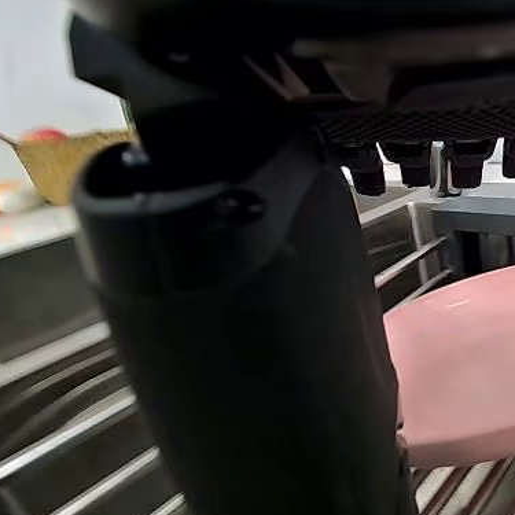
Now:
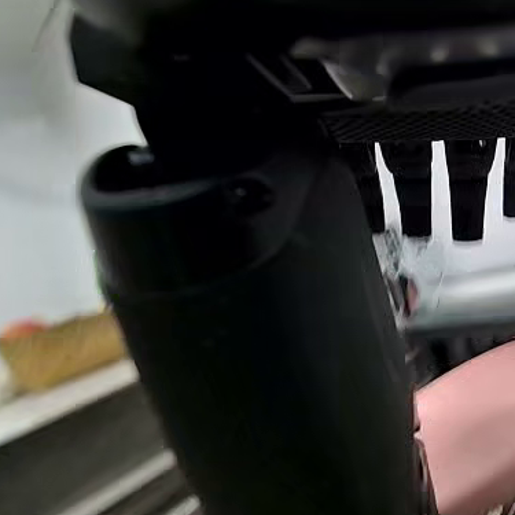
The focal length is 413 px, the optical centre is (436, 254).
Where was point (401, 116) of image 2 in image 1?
on the gripper
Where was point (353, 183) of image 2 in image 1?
on the gripper
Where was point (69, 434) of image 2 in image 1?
hidden
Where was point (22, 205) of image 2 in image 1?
[40, 1]
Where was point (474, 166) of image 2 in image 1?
on the gripper
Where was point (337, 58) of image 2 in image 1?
on the gripper
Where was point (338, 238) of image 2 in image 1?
on the gripper
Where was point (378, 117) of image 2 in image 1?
on the gripper
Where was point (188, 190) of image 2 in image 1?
on the gripper
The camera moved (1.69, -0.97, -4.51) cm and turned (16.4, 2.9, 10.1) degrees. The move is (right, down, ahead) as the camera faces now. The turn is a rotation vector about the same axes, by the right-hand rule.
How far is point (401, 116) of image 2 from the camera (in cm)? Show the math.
Match in image 1: it moves with the camera, so can't triangulate
Depth by eye ≈ 6.8 cm
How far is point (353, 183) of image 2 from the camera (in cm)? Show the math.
Match in image 1: it moves with the camera, so can't triangulate
Depth by eye ≈ 6.3 cm
